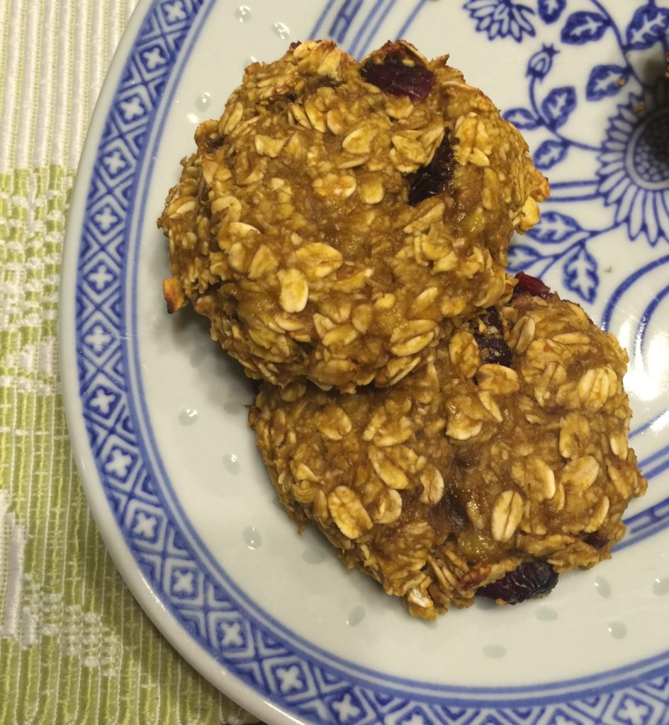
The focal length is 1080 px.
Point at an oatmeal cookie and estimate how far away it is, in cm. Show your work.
Location: (467, 457)
Endpoints: (281, 501), (630, 417)
Size in the image = sqrt((630 - 281)**2 + (501 - 417)**2) = 359 px
True size ~ 6.4 cm
Distance = focal length * true size / size in the image = 1080 * 6.4 / 359 = 19.3 cm
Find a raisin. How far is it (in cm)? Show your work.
Location: (522, 583)
Endpoints: (477, 594), (556, 572)
Size in the image = sqrt((556 - 477)**2 + (594 - 572)**2) = 82 px
True size ~ 1.5 cm
Distance = focal length * true size / size in the image = 1080 * 1.5 / 82 = 19.8 cm
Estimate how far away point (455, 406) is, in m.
0.191
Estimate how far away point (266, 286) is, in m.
0.178
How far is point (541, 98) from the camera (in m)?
0.243
